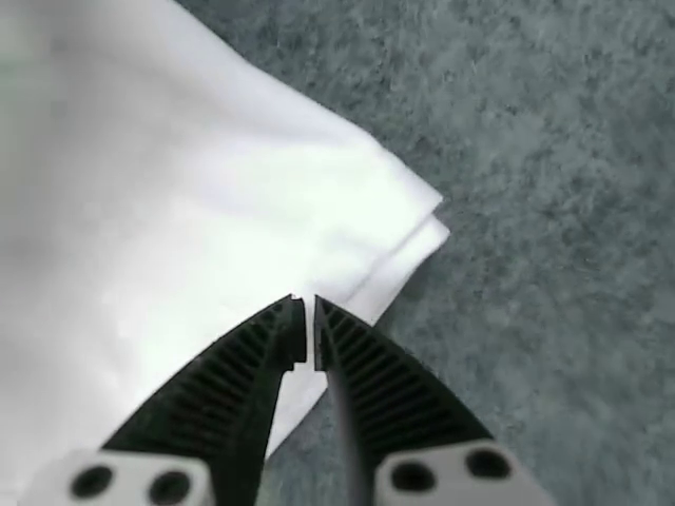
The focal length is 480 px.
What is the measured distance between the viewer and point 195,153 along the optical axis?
140 millimetres

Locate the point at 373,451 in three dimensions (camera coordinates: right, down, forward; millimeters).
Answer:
(7, 35, 81)

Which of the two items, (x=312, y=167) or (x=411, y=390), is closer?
(x=411, y=390)

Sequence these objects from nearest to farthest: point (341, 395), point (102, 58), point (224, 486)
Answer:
point (224, 486), point (341, 395), point (102, 58)

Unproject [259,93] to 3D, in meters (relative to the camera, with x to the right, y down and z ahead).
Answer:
(-0.020, -0.043, 0.136)

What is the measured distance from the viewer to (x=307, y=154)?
140mm

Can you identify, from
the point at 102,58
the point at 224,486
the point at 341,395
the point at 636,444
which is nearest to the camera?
the point at 224,486

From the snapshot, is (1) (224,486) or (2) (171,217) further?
(2) (171,217)

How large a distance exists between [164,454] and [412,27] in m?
0.119

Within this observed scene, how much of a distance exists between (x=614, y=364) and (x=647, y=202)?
0.186ft

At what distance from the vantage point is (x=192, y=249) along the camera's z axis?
0.487 feet

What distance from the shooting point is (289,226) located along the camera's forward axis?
0.472 ft

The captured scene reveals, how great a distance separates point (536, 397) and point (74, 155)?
169mm

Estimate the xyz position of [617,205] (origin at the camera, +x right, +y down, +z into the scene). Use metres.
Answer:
(0.088, -0.012, 0.149)

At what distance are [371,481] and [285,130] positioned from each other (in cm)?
9.7

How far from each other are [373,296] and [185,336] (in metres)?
0.061

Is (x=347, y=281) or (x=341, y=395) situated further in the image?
(x=347, y=281)

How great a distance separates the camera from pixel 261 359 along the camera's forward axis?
0.347 feet

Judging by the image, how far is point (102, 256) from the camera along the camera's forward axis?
148mm

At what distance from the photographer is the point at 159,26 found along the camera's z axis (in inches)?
5.12

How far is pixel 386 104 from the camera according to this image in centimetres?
13.8

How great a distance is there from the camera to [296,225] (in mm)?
144

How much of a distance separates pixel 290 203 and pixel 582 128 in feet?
0.291
